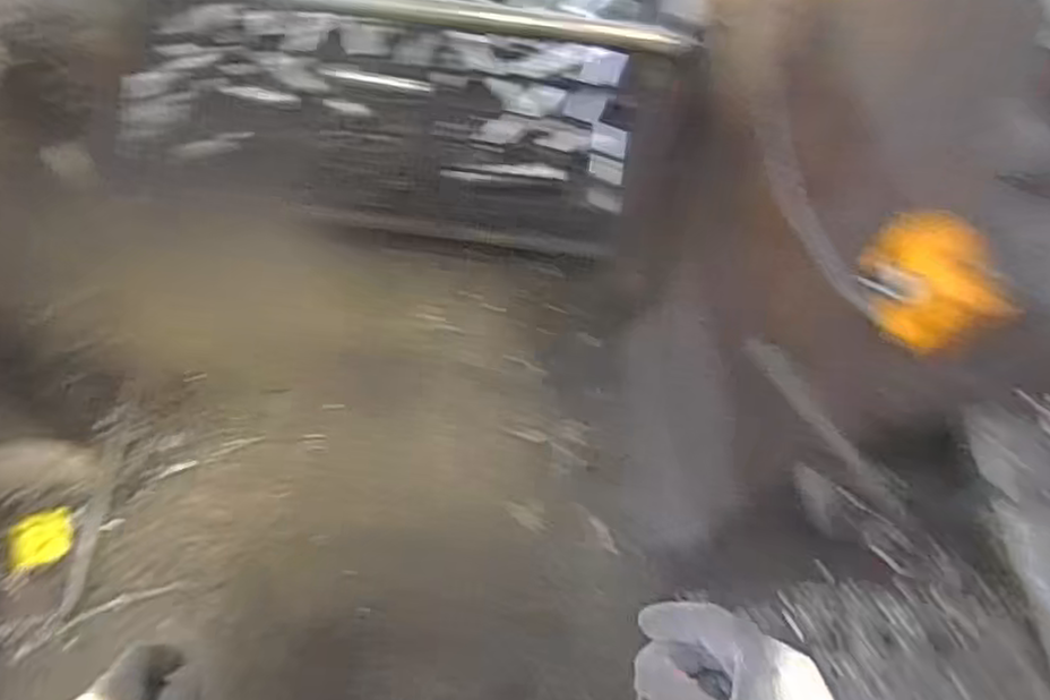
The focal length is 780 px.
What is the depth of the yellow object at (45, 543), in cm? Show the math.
Endpoints: (7, 538), (73, 538)
Physical size ≈ 12.0 cm
Size in pixels = 73 - 7 = 66 px
Depth = focal length · physical size / size in pixels = 780 · 12.0 / 66 = 141.8 cm
